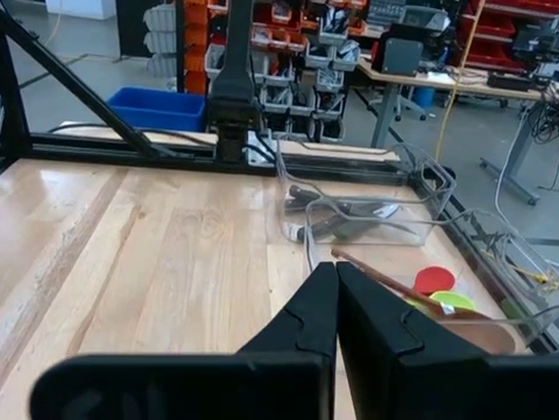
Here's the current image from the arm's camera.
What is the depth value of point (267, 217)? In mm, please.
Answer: 594mm.
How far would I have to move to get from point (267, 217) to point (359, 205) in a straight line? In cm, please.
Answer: 15.6cm.
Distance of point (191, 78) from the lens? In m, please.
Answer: 2.590m.
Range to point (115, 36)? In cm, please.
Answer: 489.3cm.
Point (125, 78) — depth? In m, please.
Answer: 3.680m.
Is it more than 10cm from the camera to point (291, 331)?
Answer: No.
